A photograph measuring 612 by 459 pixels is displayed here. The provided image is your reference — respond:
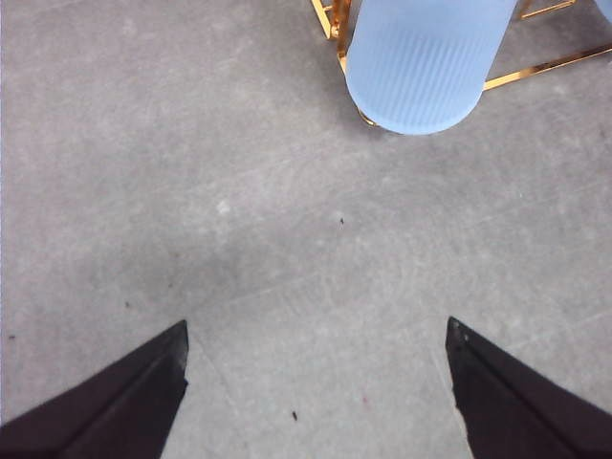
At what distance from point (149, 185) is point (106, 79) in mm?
87

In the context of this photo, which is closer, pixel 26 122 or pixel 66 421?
pixel 66 421

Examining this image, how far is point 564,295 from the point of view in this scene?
0.281 meters

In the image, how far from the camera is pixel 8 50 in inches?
12.47

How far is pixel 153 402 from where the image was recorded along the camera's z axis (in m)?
0.101

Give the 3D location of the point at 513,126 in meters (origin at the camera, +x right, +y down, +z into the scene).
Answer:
(0.137, -0.072, 0.306)

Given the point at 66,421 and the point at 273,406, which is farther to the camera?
the point at 273,406

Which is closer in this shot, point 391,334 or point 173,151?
point 391,334

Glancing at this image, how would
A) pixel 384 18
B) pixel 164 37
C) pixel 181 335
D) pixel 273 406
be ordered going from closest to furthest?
pixel 181 335, pixel 384 18, pixel 273 406, pixel 164 37

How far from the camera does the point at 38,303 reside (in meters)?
0.276

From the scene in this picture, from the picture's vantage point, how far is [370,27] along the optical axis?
21.1cm

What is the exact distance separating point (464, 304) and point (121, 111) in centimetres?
26.7

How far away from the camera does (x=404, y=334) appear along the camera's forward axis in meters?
0.275

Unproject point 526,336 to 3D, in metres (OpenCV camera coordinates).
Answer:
(0.131, 0.068, 0.275)

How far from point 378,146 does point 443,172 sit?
0.157 feet

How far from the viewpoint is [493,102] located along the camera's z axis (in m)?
0.310

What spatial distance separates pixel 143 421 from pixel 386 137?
0.817ft

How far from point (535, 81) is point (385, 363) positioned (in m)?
0.226

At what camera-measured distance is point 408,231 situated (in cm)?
28.9

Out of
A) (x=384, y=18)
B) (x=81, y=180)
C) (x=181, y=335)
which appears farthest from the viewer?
(x=81, y=180)

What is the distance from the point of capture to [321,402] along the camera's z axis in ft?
0.871

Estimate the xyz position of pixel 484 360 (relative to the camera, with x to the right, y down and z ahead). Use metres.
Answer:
(0.039, 0.031, 0.102)

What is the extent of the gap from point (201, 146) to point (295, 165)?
6.6 cm
